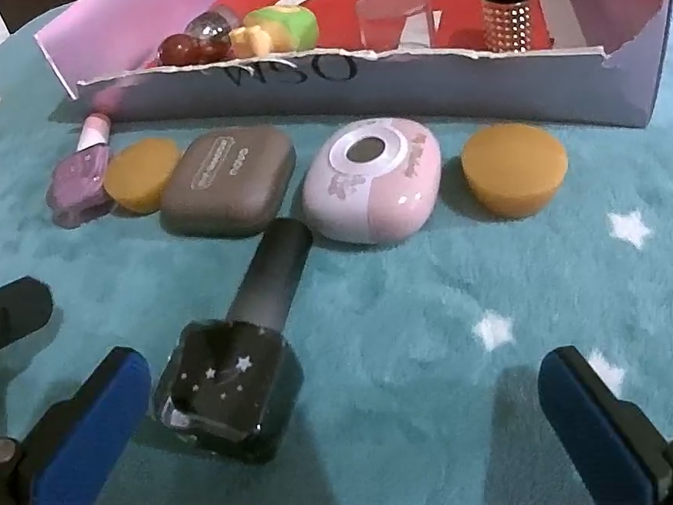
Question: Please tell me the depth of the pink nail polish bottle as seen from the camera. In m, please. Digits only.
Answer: 0.191

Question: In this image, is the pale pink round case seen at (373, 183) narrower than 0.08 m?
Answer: Yes.

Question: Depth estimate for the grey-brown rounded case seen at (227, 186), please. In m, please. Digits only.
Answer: 0.168

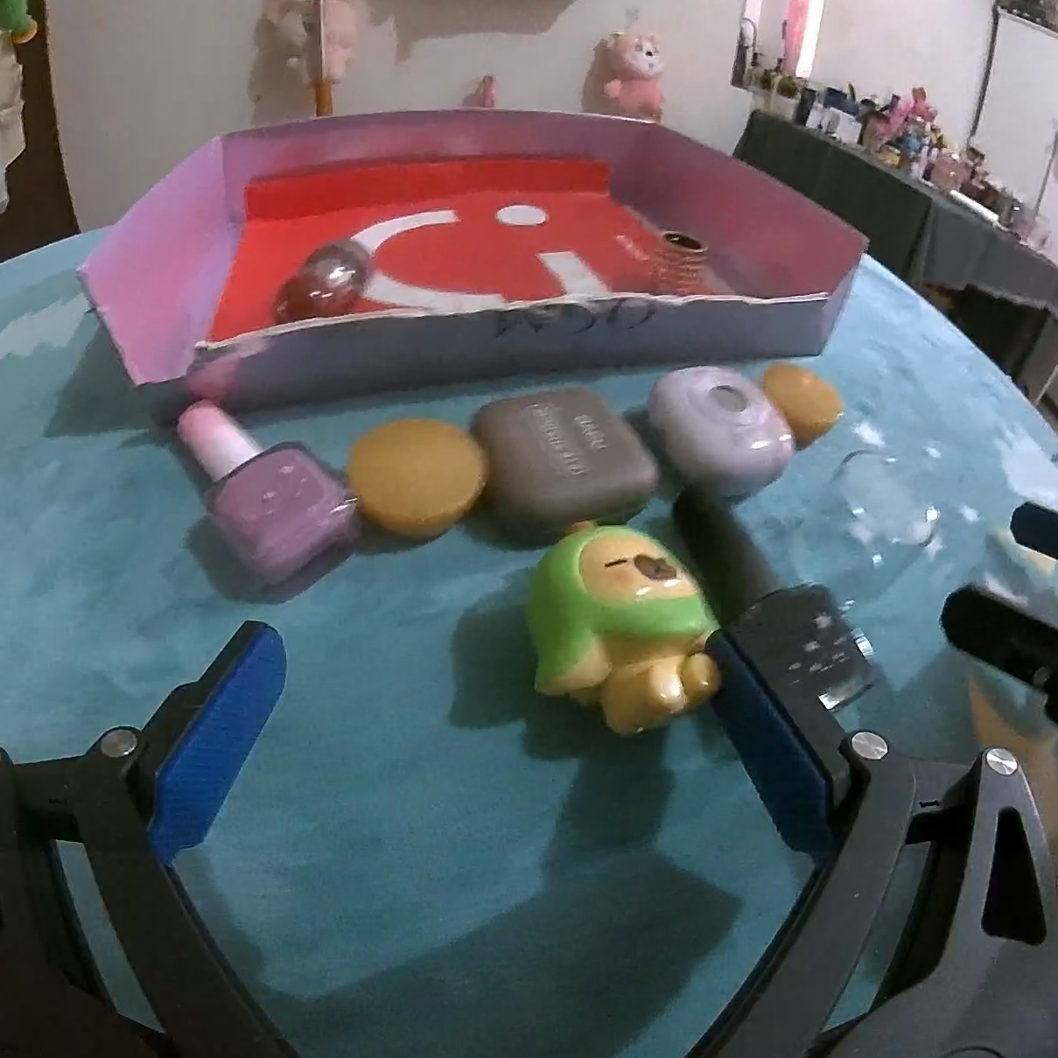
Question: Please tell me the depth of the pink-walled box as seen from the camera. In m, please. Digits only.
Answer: 0.248

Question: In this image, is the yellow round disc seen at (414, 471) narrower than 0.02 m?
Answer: No.

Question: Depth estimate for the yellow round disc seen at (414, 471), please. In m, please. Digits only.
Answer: 0.145

